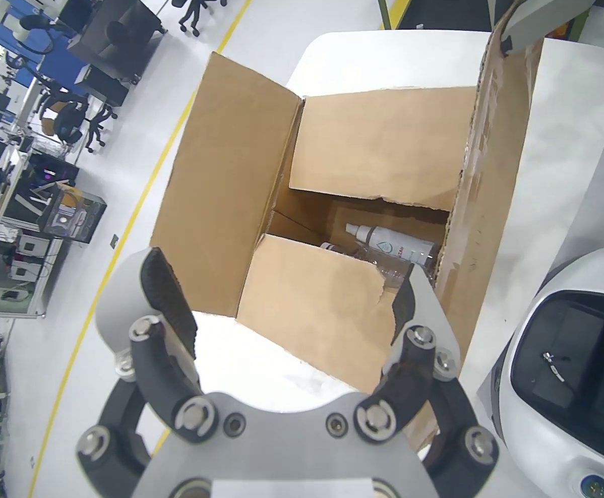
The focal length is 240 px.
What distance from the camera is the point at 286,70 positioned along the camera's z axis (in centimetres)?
148.9

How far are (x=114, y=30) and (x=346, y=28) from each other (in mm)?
2599

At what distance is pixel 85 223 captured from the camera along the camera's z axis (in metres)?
2.198

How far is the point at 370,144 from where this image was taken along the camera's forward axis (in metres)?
0.278

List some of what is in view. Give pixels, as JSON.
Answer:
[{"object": "clear bottle", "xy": [389, 243]}]

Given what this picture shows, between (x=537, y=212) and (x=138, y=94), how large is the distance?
3.620 meters

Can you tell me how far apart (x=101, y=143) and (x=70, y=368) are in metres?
2.515

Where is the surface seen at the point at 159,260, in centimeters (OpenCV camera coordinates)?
(-6.1, 0.5, 9.8)

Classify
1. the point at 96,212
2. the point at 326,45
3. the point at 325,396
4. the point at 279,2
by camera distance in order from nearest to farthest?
the point at 325,396
the point at 326,45
the point at 279,2
the point at 96,212

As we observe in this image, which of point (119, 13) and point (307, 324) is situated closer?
point (307, 324)

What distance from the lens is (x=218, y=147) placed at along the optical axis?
0.279 metres

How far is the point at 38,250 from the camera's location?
2264 mm

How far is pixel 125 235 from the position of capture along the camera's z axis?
1948 mm

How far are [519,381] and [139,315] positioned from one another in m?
0.752

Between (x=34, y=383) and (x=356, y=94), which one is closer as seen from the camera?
(x=356, y=94)

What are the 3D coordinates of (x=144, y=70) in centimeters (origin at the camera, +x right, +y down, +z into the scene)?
(-186.6, -212.9, 266.8)

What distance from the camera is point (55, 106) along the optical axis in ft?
8.237

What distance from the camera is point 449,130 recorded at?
0.240m
